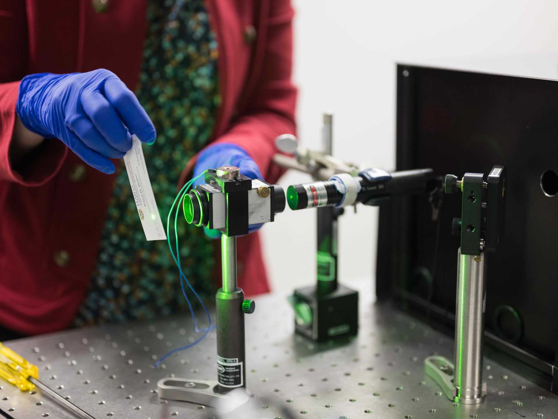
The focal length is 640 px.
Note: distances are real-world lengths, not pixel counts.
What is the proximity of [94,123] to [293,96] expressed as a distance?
65 cm

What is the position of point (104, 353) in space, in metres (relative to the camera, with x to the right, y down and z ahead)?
(-0.28, 0.23, 1.02)

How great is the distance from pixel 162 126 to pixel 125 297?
0.34m

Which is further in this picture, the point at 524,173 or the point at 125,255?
the point at 125,255

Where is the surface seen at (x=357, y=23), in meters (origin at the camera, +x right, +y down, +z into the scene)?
(0.28, -0.67, 2.33)

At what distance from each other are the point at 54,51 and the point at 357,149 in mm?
1533

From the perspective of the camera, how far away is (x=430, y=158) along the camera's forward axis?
1.11 m

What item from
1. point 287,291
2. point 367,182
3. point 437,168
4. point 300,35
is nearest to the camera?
point 367,182

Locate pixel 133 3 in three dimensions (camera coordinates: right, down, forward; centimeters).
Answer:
(-25, -35, 110)

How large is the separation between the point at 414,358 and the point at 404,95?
453 mm

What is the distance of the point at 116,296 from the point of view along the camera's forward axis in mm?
1241

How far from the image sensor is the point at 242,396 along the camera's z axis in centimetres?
86

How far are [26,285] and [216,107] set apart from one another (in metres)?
0.48

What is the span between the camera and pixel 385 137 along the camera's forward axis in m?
2.46

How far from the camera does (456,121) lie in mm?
1050

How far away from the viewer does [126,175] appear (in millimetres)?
1168

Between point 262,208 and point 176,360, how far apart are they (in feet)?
1.13

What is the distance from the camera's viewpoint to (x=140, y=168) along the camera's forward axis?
31.8 inches

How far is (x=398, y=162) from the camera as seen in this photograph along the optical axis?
1166 millimetres

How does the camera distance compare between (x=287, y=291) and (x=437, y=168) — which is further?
(x=287, y=291)

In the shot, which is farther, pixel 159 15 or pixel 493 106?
pixel 159 15

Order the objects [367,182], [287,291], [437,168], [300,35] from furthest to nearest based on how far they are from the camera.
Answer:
[300,35], [287,291], [437,168], [367,182]

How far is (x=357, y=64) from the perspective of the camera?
2.37 m
